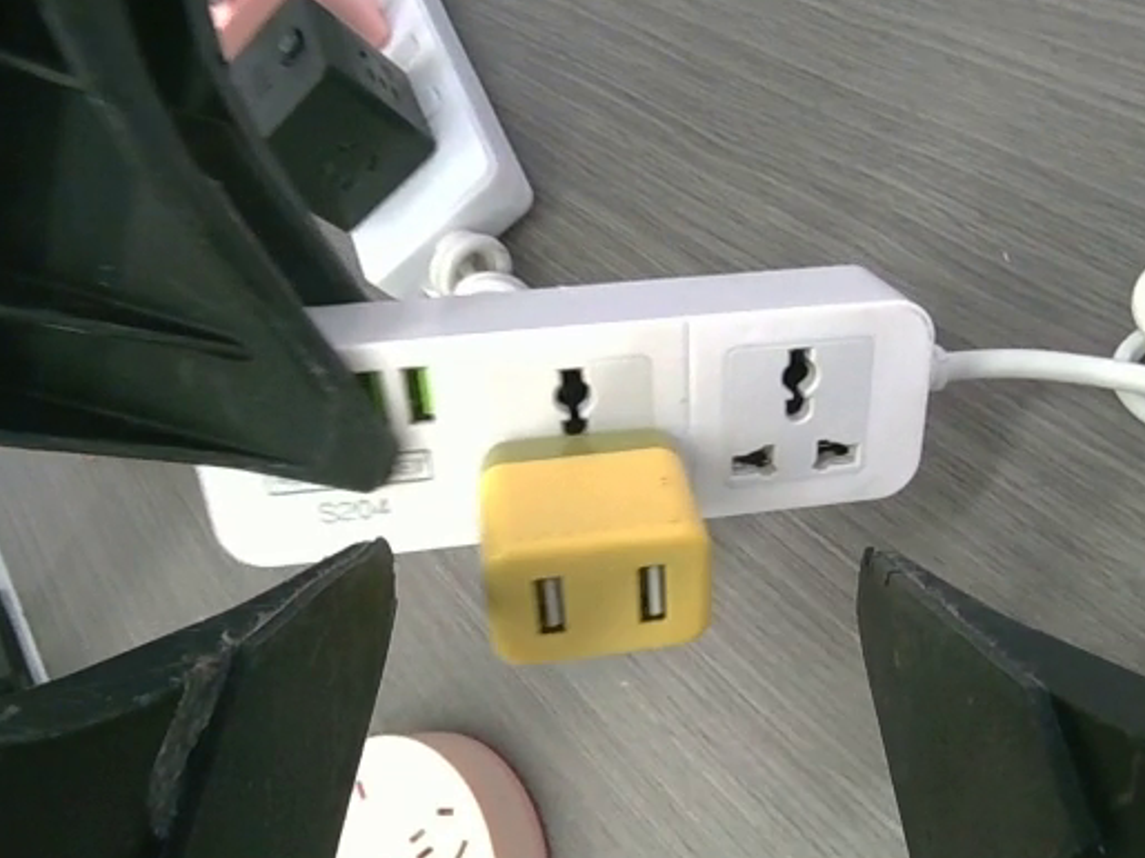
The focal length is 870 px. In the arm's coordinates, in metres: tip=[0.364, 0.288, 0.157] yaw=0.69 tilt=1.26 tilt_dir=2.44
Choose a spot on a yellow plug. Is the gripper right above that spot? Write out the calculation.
Yellow plug: at (594, 530)
Going straight down, the gripper lands at: (618, 568)
Error right in the image: about -0.002 m
Error up in the image: about 0.005 m
Image right, in the arm's axes = (cos(yaw), sin(yaw)) = (cos(0.69), sin(0.69)) = (0.771, 0.637)
Image up, in the arm's axes = (-sin(yaw), cos(yaw)) = (-0.637, 0.771)
Move = error right * image right + error up * image up = -0.002 * (0.771, 0.637) + 0.005 * (-0.637, 0.771) = (-0.005, 0.003) m
Goal = tip + move = (0.364, 0.288) + (-0.005, 0.003) = (0.359, 0.291) m
Distance to move = sqrt((-0.005)^2 + 0.003^2) = 0.006 m
Lined up (within 0.02 m)? 0.006 < 0.02, so yes
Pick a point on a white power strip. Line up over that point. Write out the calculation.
White power strip: at (788, 381)
Going straight down, the gripper lands at: (618, 568)
Error right in the image: about 0.019 m
Error up in the image: about 0.047 m
Image right, in the arm's axes = (cos(yaw), sin(yaw)) = (cos(0.69), sin(0.69)) = (0.771, 0.637)
Image up, in the arm's axes = (-sin(yaw), cos(yaw)) = (-0.637, 0.771)
Move = error right * image right + error up * image up = 0.019 * (0.771, 0.637) + 0.047 * (-0.637, 0.771) = (-0.015, 0.048) m
Goal = tip + move = (0.364, 0.288) + (-0.015, 0.048) = (0.349, 0.336) m
Distance to move = sqrt((-0.015)^2 + 0.048^2) = 0.050 m
Lined up to begin with (within 0.02 m)? 0.050 >= 0.02, so no
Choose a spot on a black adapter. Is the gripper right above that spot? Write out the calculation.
Black adapter: at (336, 114)
Going straight down, the gripper lands at: (618, 568)
Error right in the image: about -0.161 m
Error up in the image: about 0.206 m
Image right, in the arm's axes = (cos(yaw), sin(yaw)) = (cos(0.69), sin(0.69)) = (0.771, 0.637)
Image up, in the arm's axes = (-sin(yaw), cos(yaw)) = (-0.637, 0.771)
Move = error right * image right + error up * image up = -0.161 * (0.771, 0.637) + 0.206 * (-0.637, 0.771) = (-0.255, 0.056) m
Goal = tip + move = (0.364, 0.288) + (-0.255, 0.056) = (0.109, 0.344) m
Distance to move = sqrt((-0.255)^2 + 0.056^2) = 0.261 m
Lined up (within 0.02 m)? 0.261 >= 0.02, so no
